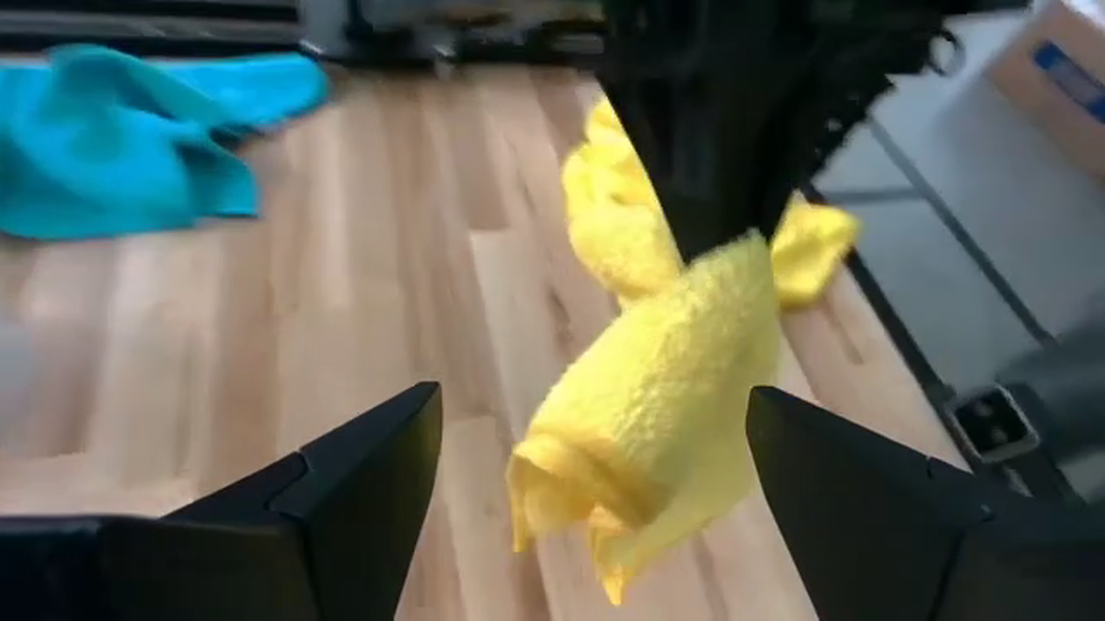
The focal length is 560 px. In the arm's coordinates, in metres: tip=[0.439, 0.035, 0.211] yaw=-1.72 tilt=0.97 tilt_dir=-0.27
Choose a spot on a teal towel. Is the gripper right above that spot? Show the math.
Teal towel: at (121, 123)
Spot straight below the gripper: (585, 451)
Error right in the image ≈ -0.275 m
Error up in the image ≈ 0.271 m
Image right, in the arm's axes = (cos(yaw), sin(yaw)) = (cos(-1.72), sin(-1.72)) = (-0.149, -0.989)
Image up, in the arm's axes = (-sin(yaw), cos(yaw)) = (0.989, -0.149)
Move = error right × image right + error up × image up = -0.275 × (-0.149, -0.989) + 0.271 × (0.989, -0.149) = (0.309, 0.232) m
Goal = tip + move = (0.439, 0.035) + (0.309, 0.232) = (0.748, 0.267) m
Distance to move = √(0.309² + 0.232²) = 0.386 m
Lined up (within 0.02 m)? 0.386 ≥ 0.02, so no
